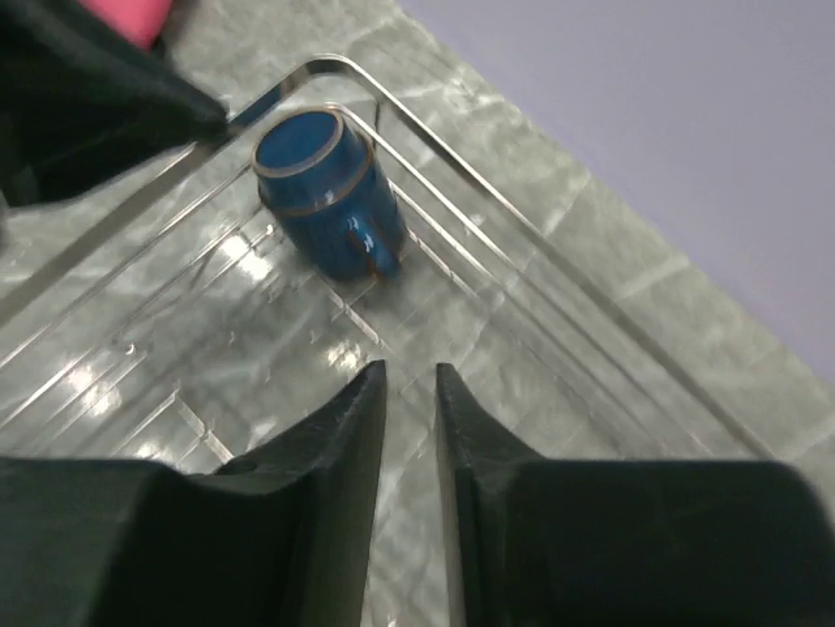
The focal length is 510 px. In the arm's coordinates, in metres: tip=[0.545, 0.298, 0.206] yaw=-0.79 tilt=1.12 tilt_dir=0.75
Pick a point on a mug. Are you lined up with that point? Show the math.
Mug: pixel (321, 184)
Where the gripper would land if lowered vertically: (405, 411)
Error right in the image ≈ -0.041 m
Error up in the image ≈ 0.099 m
Image right, in the arm's axes = (cos(yaw), sin(yaw)) = (cos(-0.79), sin(-0.79)) = (0.704, -0.710)
Image up, in the arm's axes = (-sin(yaw), cos(yaw)) = (0.710, 0.704)
Move = error right * image right + error up * image up = -0.041 * (0.704, -0.710) + 0.099 * (0.710, 0.704) = (0.041, 0.099) m
New position = tip + move = (0.545, 0.298) + (0.041, 0.099) = (0.586, 0.397) m
Length of the move = sqrt(0.041^2 + 0.099^2) = 0.107 m
Lined up (within 0.02 m)? 0.107 >= 0.02, so no
